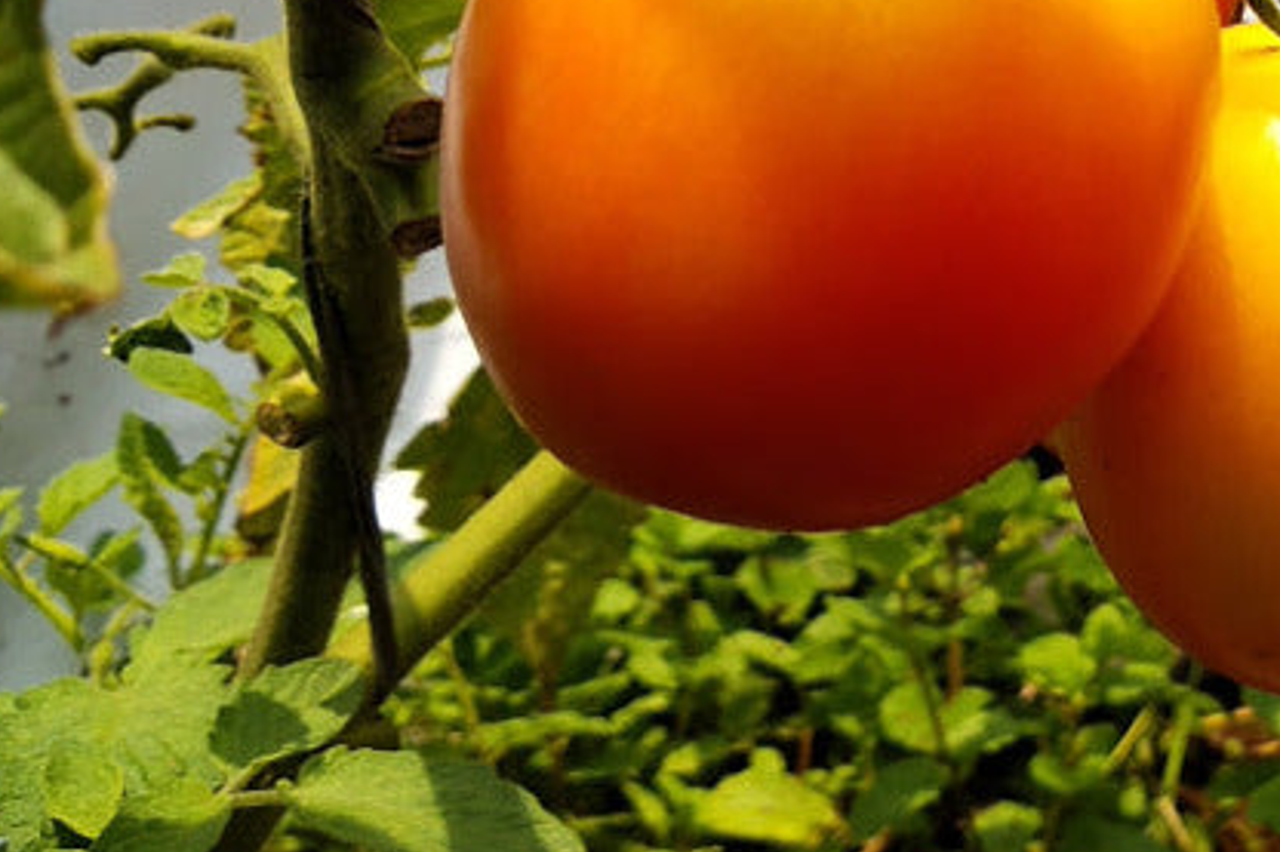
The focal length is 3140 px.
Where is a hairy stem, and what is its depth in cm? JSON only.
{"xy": [481, 555], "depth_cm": 40.7}
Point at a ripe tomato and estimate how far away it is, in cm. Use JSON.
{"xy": [816, 143], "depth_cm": 27.1}
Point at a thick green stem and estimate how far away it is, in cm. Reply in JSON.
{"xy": [327, 90], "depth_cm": 33.1}
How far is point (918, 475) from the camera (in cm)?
28.6
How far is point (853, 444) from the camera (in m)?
0.281
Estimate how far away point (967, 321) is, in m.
0.276
